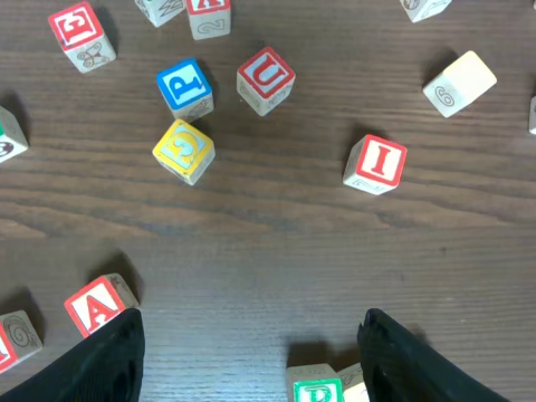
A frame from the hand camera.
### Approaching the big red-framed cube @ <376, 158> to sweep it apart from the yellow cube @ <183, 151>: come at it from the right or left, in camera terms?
Left

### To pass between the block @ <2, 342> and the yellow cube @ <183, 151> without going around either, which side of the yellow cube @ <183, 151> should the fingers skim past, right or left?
Left

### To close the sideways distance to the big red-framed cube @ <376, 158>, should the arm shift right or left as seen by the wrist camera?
Right

